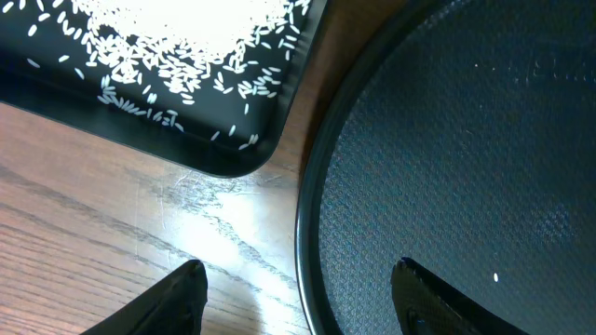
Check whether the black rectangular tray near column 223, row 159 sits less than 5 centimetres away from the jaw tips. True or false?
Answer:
False.
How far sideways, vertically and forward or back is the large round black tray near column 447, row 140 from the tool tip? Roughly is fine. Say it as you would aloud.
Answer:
Right by ten centimetres; up by zero centimetres; forward by eleven centimetres.
